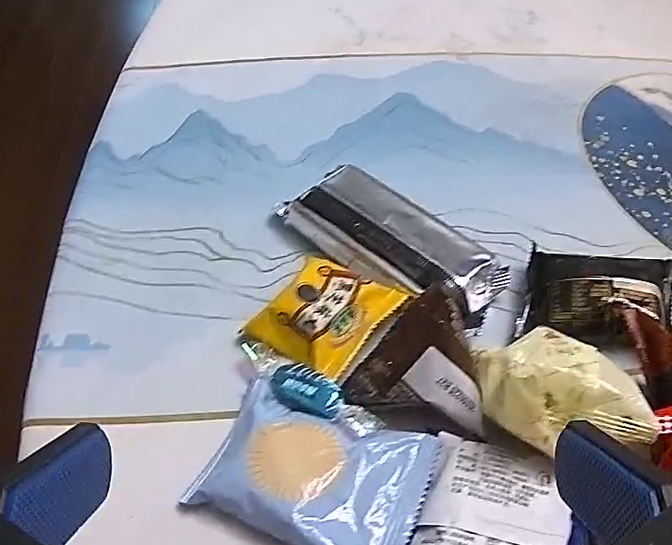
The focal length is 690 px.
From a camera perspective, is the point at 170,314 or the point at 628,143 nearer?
the point at 170,314

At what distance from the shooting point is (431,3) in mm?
561

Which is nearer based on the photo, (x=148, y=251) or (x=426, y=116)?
(x=148, y=251)

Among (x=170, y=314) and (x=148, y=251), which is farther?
(x=148, y=251)

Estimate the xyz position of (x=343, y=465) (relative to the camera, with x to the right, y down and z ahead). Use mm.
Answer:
(3, 72, 251)

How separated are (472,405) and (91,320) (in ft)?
0.594

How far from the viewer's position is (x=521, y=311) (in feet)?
1.064

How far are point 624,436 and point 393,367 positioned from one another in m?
0.093

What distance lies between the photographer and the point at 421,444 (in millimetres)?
257

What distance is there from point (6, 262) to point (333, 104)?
113.9 centimetres

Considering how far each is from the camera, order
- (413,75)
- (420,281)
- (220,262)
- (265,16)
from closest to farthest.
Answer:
(420,281)
(220,262)
(413,75)
(265,16)

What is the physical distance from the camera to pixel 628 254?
1.181ft

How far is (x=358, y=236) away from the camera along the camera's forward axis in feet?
1.093

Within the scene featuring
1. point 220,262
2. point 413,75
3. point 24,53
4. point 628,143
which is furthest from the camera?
point 24,53

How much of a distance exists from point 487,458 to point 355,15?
0.405m

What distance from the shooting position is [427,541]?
0.764 ft

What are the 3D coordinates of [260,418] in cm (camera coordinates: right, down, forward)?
(-2.9, 5.7, 26.5)

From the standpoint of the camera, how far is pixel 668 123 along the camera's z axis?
1.484 feet

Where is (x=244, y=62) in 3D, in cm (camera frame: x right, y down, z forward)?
(-6.7, -15.2, 48.4)

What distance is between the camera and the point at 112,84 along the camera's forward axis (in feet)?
5.996

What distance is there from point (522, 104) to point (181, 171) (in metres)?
0.234

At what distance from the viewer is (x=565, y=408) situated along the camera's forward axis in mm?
242
